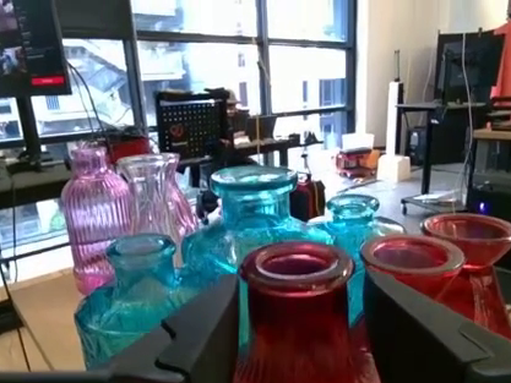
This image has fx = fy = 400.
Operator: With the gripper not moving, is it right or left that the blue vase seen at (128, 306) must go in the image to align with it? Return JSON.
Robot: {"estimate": "right"}
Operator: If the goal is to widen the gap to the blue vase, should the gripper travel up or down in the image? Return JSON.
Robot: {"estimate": "up"}
